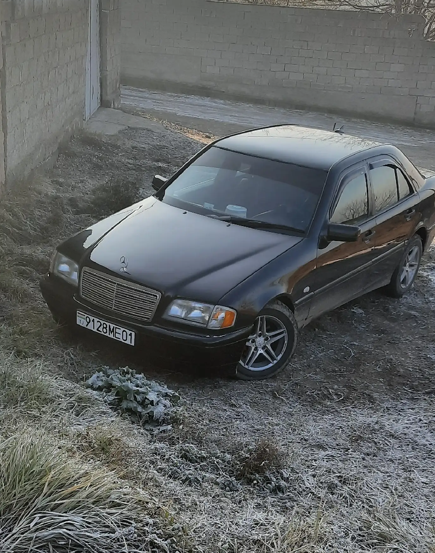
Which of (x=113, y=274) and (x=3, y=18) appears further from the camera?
(x=3, y=18)

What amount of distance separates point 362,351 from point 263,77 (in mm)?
15523

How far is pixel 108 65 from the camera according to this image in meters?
14.7

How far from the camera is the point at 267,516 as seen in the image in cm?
344

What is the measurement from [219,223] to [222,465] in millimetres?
2201

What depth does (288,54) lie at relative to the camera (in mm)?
19780

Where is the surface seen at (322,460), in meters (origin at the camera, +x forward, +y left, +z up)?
(4.14, -0.62, -1.09)

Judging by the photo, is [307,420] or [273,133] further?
[273,133]

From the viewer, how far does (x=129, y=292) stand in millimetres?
4801

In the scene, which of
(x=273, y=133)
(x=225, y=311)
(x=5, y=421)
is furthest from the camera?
(x=273, y=133)

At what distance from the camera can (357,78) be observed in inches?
765

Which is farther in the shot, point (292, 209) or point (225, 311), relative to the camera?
point (292, 209)

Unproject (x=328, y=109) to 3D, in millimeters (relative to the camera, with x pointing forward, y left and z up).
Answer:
(19897, -3221, 4849)

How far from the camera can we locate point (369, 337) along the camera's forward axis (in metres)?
6.28

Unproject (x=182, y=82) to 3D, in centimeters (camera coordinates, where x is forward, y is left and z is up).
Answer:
(2083, 106, 589)

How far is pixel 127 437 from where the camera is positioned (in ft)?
12.7

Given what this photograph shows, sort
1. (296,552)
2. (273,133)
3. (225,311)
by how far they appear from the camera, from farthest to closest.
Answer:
(273,133), (225,311), (296,552)

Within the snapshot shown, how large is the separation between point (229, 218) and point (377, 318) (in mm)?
2022

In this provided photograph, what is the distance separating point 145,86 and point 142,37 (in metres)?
1.45

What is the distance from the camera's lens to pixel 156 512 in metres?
3.20

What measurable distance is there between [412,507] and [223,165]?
133 inches

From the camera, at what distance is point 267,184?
5798 millimetres

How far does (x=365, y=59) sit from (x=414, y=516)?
57.4 feet
